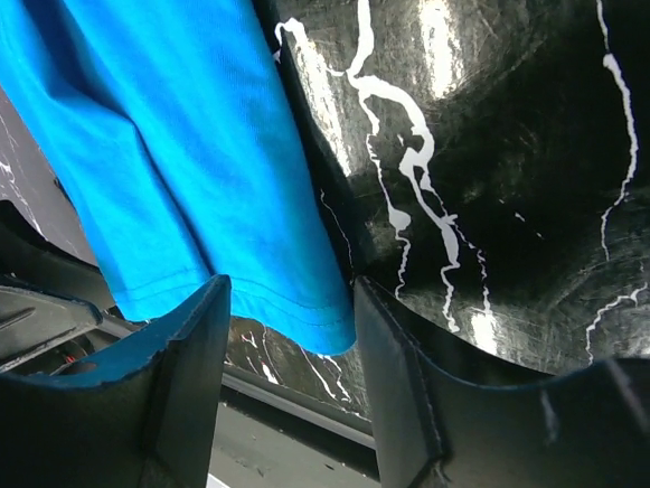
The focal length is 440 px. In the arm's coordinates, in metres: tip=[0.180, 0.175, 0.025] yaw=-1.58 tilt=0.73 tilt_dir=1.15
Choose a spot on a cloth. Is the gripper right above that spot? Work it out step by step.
Cloth: at (133, 64)
Going straight down, the gripper lands at: (294, 283)
Gap right in the picture: about -0.071 m
Gap up in the picture: about 0.062 m
Picture right, in the arm's axes = (cos(yaw), sin(yaw)) = (cos(-1.58), sin(-1.58)) = (-0.009, -1.000)
Picture up, in the arm's axes = (-sin(yaw), cos(yaw)) = (1.000, -0.009)
Move = gap right * picture right + gap up * picture up = -0.071 * (-0.009, -1.000) + 0.062 * (1.000, -0.009) = (0.063, 0.070) m
Target = tip + move = (0.180, 0.175) + (0.063, 0.070) = (0.243, 0.245) m
Length of the move = sqrt(0.063^2 + 0.070^2) = 0.094 m
Lined up (within 0.02 m)? 0.094 >= 0.02, so no
